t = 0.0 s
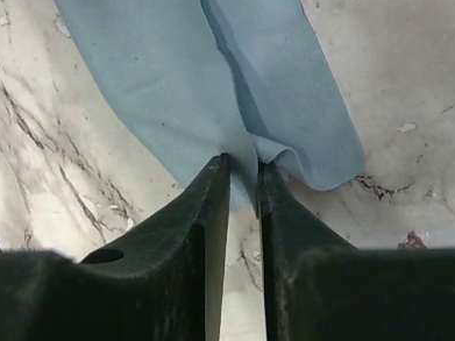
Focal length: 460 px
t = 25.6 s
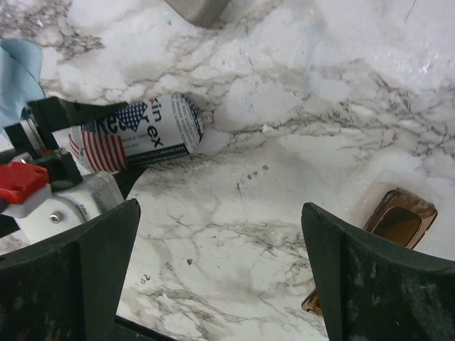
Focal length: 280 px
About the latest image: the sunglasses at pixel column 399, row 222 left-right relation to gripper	right
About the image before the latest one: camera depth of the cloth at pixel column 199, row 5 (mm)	140
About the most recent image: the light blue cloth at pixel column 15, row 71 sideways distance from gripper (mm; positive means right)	-250
